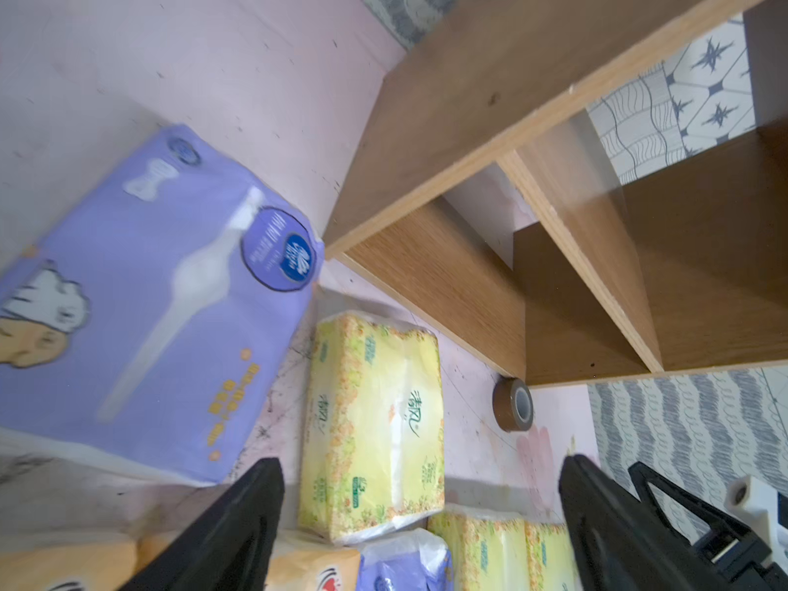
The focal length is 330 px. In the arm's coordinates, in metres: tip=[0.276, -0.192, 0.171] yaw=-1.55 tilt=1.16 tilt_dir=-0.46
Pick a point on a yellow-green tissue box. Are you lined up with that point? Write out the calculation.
Yellow-green tissue box: pixel (374, 429)
Going straight down, the gripper lands at: (226, 473)
Offset right in the image: about 0.069 m
Offset up in the image: about 0.024 m
Image right, in the arm's axes = (cos(yaw), sin(yaw)) = (cos(-1.55), sin(-1.55)) = (0.021, -1.000)
Image up, in the arm's axes = (-sin(yaw), cos(yaw)) = (1.000, 0.021)
Move = offset right * image right + offset up * image up = 0.069 * (0.021, -1.000) + 0.024 * (1.000, 0.021) = (0.025, -0.068) m
Goal = tip + move = (0.276, -0.192) + (0.025, -0.068) = (0.301, -0.260) m
Distance to move = sqrt(0.025^2 + (-0.068)^2) = 0.072 m
Lined up (within 0.02 m)? 0.072 >= 0.02, so no
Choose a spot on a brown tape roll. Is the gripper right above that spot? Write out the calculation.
Brown tape roll: pixel (511, 392)
Going straight down, the gripper lands at: (226, 473)
Offset right in the image: about 0.290 m
Offset up in the image: about 0.079 m
Image right, in the arm's axes = (cos(yaw), sin(yaw)) = (cos(-1.55), sin(-1.55)) = (0.021, -1.000)
Image up, in the arm's axes = (-sin(yaw), cos(yaw)) = (1.000, 0.021)
Move = offset right * image right + offset up * image up = 0.290 * (0.021, -1.000) + 0.079 * (1.000, 0.021) = (0.085, -0.288) m
Goal = tip + move = (0.276, -0.192) + (0.085, -0.288) = (0.361, -0.480) m
Distance to move = sqrt(0.085^2 + (-0.288)^2) = 0.300 m
Lined up (within 0.02 m)? 0.300 >= 0.02, so no
